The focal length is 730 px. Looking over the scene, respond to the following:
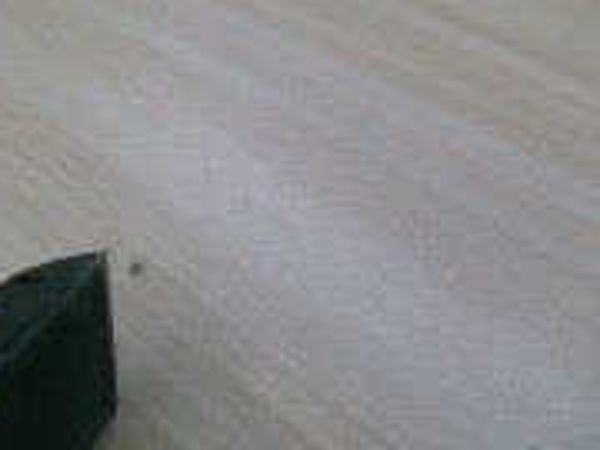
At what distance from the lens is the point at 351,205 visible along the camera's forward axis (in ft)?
0.39

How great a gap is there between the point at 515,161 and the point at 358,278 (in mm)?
34

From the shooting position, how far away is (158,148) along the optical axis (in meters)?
0.12

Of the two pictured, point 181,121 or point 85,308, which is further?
point 181,121

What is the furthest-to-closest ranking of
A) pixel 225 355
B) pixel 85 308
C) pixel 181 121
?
pixel 181 121 → pixel 225 355 → pixel 85 308

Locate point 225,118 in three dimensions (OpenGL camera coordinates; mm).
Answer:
(-13, 18, -127)

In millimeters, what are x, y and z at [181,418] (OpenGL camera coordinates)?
(-16, -27, -103)

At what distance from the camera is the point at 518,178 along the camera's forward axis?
0.12m

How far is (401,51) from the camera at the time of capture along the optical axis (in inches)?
5.22

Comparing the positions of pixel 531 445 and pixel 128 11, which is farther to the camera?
pixel 128 11

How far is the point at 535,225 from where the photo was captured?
0.373 feet

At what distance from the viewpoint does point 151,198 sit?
0.12 meters

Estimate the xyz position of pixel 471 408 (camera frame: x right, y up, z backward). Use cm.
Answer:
(2.4, -2.6, -10.0)

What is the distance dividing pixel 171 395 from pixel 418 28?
7.9 cm

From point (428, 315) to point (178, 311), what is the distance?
0.123ft

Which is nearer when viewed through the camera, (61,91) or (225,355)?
(225,355)

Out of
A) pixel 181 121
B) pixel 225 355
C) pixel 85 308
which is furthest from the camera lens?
pixel 181 121

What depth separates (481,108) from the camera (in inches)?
4.94

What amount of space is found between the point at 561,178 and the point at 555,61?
0.03m

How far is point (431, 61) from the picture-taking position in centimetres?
13.1

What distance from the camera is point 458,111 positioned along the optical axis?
12.5 centimetres

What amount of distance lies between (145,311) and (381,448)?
0.04 metres

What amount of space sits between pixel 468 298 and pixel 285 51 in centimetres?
5.7
